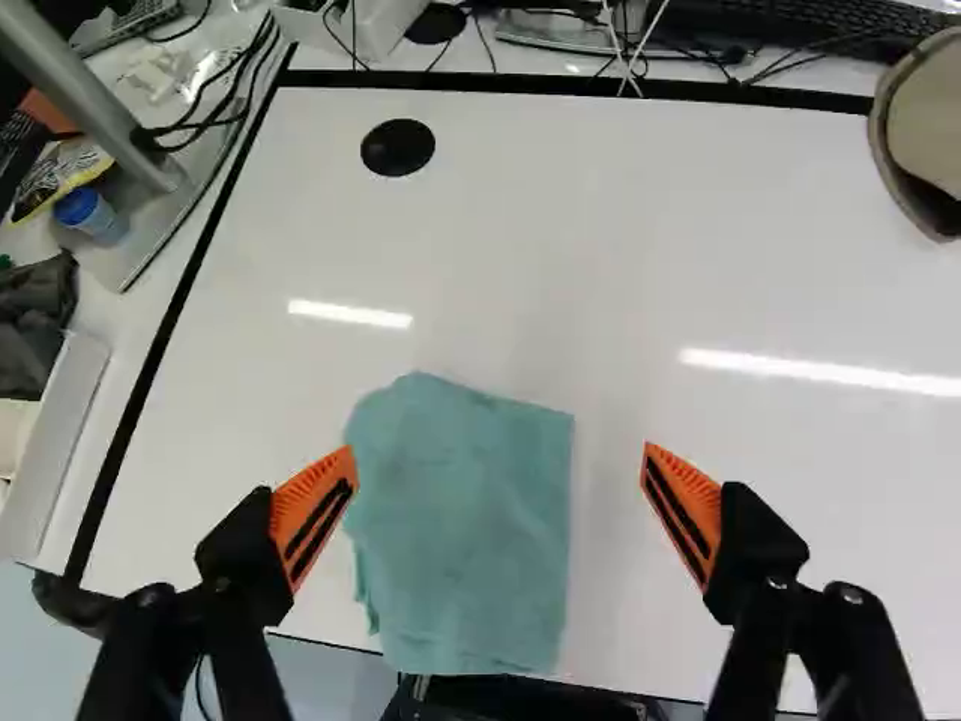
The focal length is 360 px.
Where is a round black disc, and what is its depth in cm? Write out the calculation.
Pixel: (398, 146)
Opposite edges: (361, 147), (434, 147)
Apparent size = 434 - 361 = 73 px
True size ~ 8.9 cm
Distance = focal length * true size / apparent size = 360 * 8.9 / 73 = 43.9 cm
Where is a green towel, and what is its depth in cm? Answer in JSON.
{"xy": [455, 521], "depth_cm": 27.7}
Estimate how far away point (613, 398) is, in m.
0.32
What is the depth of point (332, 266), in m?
0.38
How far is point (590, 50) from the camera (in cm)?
43.8
